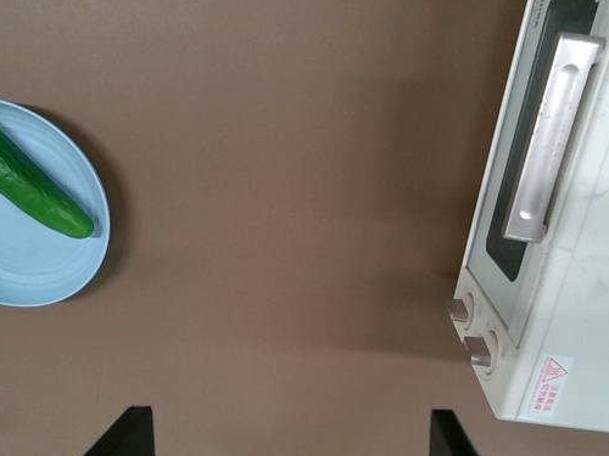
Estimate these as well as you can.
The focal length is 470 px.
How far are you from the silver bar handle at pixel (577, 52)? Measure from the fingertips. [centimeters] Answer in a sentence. Measured at the fingertips, my distance to the silver bar handle is 26.9 cm.
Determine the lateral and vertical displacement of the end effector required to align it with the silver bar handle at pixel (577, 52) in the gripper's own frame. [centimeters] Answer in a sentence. Aligning the claw with the silver bar handle at pixel (577, 52) in the gripper's own frame takes 16.0 cm to the right and 15.5 cm up.
